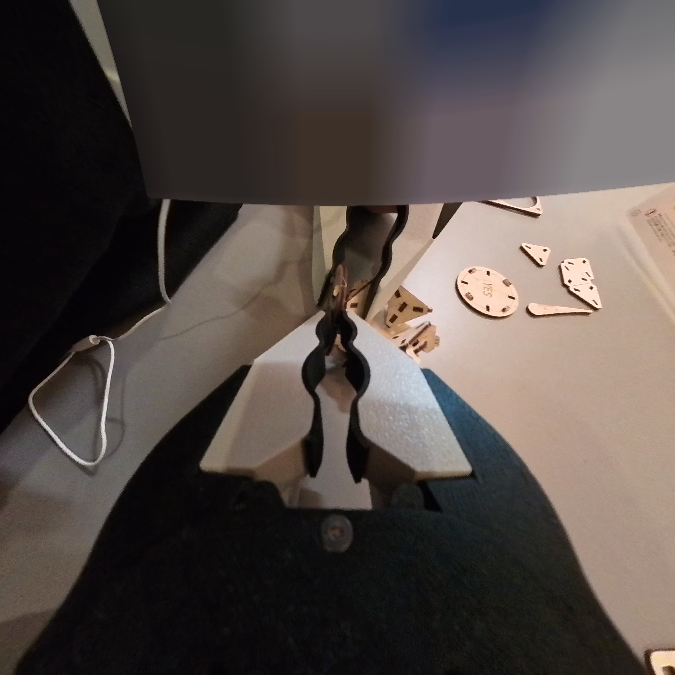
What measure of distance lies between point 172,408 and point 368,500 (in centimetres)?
11.8

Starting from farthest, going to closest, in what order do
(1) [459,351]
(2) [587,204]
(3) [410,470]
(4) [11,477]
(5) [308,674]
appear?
(2) [587,204], (1) [459,351], (4) [11,477], (3) [410,470], (5) [308,674]

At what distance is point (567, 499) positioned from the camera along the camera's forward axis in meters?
0.164

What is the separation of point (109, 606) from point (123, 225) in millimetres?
189

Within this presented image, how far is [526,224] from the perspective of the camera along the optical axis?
29.8cm

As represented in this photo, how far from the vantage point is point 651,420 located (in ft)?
0.653

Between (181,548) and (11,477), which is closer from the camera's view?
(181,548)

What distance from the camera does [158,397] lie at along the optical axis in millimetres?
161

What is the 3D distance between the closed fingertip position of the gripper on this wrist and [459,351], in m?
0.106

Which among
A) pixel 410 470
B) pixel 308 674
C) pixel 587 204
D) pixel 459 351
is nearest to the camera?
pixel 308 674

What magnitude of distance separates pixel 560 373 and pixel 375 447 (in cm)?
20.9

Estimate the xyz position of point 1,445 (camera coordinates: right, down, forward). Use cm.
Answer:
(-16.4, 5.3, 13.9)

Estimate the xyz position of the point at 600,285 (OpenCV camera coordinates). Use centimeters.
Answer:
(24.7, -4.8, 26.5)

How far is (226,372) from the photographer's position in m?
0.173

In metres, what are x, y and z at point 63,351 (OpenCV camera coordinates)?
(-0.152, 0.007, 0.157)

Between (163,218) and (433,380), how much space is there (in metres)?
0.184

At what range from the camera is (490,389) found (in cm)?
19.4

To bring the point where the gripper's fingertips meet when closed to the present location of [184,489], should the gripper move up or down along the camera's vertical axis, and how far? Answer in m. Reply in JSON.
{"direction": "down", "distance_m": 0.047}

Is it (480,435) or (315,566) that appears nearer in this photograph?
(315,566)

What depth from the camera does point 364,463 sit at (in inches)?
2.88

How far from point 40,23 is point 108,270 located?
4.22 inches

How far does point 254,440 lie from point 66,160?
13.2 cm

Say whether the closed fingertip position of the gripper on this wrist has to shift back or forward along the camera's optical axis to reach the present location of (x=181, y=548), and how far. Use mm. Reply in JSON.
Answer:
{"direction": "back", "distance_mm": 105}

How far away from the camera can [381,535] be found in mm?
49

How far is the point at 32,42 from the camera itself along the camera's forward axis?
0.084 m

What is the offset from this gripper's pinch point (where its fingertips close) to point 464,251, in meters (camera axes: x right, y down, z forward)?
(0.118, -0.065, 0.110)

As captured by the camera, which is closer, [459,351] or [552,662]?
[552,662]
